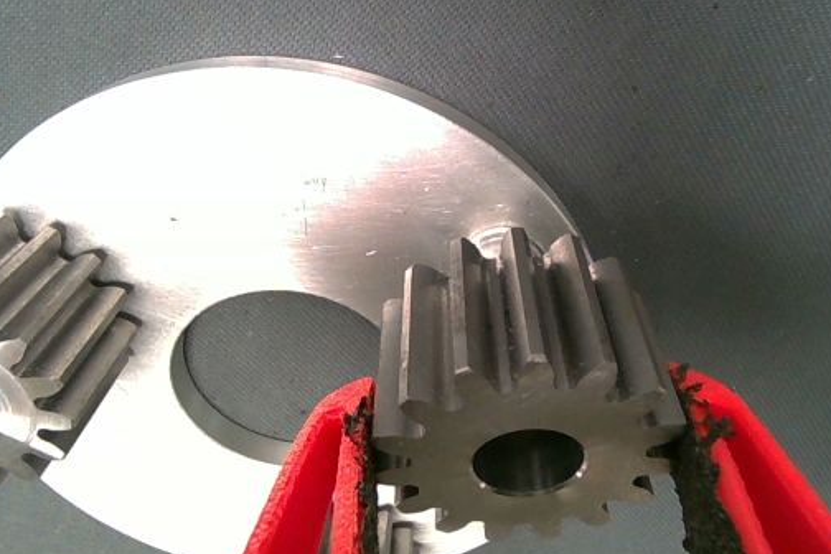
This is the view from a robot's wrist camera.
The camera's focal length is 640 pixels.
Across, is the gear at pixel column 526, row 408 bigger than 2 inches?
No.

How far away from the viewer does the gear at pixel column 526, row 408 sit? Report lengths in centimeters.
7.8 centimeters.

